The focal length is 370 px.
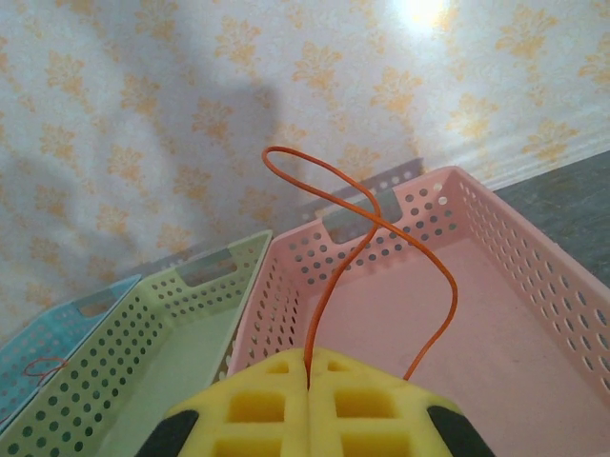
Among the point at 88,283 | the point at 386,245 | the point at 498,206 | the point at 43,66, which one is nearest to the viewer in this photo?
the point at 498,206

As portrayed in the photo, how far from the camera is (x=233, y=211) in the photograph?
1.684 ft

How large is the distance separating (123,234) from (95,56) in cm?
24.2

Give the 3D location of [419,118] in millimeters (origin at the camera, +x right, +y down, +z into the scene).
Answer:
(130, -125, 434)

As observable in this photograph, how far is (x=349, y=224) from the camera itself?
393 millimetres

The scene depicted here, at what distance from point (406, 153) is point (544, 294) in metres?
0.26

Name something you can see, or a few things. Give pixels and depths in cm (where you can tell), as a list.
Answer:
- light blue basket (71, 328): 56.5 cm
- single thin orange wire (374, 217)
- pale green perforated basket (181, 362): 42.6 cm
- pink perforated plastic basket (534, 314): 26.2 cm

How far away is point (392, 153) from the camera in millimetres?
455

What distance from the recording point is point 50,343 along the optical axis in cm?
55.3

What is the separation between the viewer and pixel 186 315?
1.618 feet

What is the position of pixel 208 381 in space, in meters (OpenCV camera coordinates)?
(-0.065, 0.101, 0.239)

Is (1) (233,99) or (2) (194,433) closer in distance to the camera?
(2) (194,433)

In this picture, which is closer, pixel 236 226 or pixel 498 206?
pixel 498 206

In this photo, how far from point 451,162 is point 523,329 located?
9.52 inches

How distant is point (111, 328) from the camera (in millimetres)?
422

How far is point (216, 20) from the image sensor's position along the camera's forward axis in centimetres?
41.1

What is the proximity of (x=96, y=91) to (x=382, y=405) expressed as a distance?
20.43 inches

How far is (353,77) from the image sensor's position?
422 millimetres
